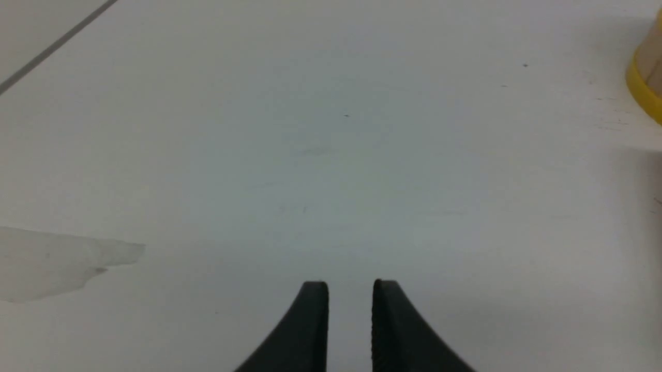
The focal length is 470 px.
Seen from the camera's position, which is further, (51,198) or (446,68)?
(446,68)

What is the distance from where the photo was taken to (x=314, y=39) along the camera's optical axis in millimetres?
456

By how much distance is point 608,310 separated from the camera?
25.1 centimetres

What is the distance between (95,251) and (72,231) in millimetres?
23

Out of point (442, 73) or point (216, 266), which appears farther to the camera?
point (442, 73)

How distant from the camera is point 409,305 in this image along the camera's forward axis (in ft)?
0.32

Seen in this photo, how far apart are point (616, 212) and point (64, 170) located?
0.36m

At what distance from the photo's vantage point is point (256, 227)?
0.930 feet

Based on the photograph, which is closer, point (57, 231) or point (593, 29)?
point (57, 231)

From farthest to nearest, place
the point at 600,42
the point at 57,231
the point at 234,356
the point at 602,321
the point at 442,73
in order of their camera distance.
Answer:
the point at 600,42 > the point at 442,73 > the point at 57,231 > the point at 602,321 > the point at 234,356

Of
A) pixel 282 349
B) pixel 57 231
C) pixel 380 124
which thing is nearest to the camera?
pixel 282 349

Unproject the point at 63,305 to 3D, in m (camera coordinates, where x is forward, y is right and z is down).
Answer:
(0.241, -0.138, 0.059)

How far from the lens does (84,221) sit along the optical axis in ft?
0.92

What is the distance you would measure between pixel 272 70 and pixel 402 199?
0.606 ft

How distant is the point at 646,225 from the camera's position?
11.63 inches

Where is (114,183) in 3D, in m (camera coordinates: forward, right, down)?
(0.305, -0.143, -0.006)

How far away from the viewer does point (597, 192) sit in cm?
31.8

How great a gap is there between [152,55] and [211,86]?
0.08 metres

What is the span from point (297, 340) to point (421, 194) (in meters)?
0.23

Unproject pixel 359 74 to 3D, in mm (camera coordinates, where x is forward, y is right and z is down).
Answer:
(413, 23, -104)

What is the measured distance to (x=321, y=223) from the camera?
288mm

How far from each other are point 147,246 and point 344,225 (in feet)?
0.38

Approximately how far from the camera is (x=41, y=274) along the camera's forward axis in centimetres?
25.3
